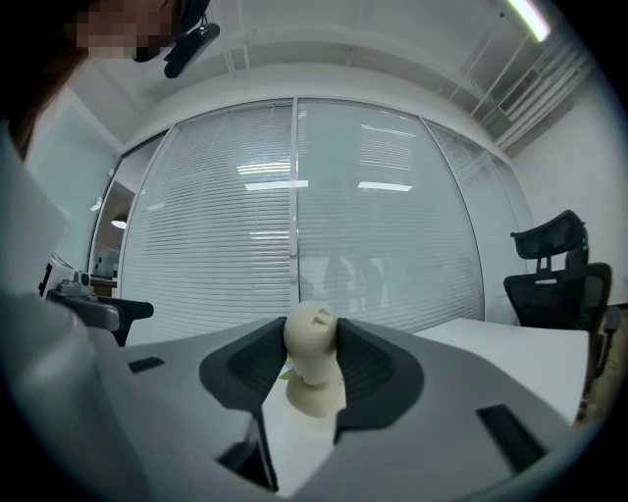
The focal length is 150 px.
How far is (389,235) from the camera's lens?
623 mm

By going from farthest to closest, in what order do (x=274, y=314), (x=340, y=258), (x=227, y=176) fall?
(x=227, y=176) > (x=340, y=258) > (x=274, y=314)

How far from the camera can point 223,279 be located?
54.3 centimetres

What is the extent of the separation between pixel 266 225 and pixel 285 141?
0.55 meters

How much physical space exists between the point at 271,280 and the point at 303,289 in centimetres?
13.1

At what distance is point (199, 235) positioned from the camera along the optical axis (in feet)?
1.91

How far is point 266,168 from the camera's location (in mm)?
688

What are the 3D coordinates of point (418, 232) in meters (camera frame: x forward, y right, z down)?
(0.633, 0.505, -0.074)

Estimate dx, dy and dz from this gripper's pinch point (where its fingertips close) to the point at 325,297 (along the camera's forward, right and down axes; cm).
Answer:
(44.4, 4.7, 13.8)

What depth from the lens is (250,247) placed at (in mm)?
583

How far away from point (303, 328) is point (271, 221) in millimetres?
589

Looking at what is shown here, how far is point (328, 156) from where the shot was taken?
0.72 metres

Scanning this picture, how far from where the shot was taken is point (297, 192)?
648 millimetres

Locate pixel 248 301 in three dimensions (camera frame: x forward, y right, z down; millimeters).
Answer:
(529, -258, 209)

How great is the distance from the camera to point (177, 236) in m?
0.57

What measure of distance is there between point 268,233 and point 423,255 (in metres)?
0.72

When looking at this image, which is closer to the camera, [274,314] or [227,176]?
[274,314]

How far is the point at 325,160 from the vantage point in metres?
0.71

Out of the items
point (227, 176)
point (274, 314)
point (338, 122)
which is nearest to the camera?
point (274, 314)

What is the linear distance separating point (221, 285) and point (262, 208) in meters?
0.38

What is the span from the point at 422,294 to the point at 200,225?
1.08 meters

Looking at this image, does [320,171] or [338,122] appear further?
[338,122]

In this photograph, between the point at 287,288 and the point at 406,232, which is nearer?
the point at 287,288

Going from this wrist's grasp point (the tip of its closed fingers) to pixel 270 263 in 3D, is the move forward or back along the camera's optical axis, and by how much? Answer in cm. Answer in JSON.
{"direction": "forward", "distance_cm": 46.5}

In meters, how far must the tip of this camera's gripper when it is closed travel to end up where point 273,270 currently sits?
0.49

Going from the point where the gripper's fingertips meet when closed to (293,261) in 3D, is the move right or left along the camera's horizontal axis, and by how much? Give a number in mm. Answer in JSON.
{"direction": "left", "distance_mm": 74}

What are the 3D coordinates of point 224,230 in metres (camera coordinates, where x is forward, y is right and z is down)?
(0.595, -0.403, -0.076)
